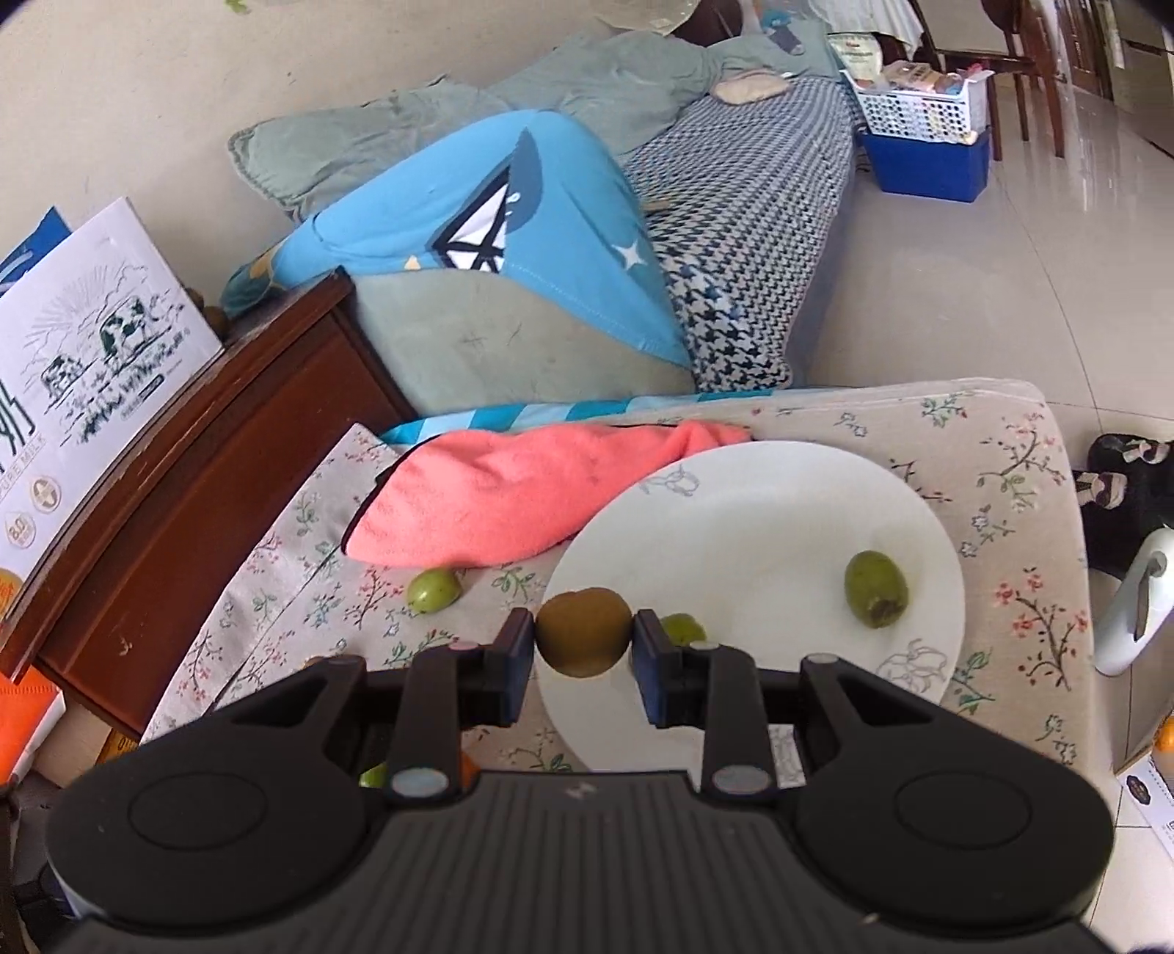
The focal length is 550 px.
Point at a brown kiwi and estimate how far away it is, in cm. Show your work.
Position in the image: (582, 629)
Opposite edges: (578, 591), (592, 676)
Size in pixels = sqrt((592 - 578)^2 + (676 - 591)^2) = 86 px
Actual size ≈ 2.2 cm
Distance from the camera = focal length * actual size / size in pixels = 550 * 2.2 / 86 = 14.1 cm
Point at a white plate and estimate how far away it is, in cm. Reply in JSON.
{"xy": [763, 514], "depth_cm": 28.1}
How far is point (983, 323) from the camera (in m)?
0.763
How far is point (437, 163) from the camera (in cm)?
34.7
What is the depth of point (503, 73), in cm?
105.7
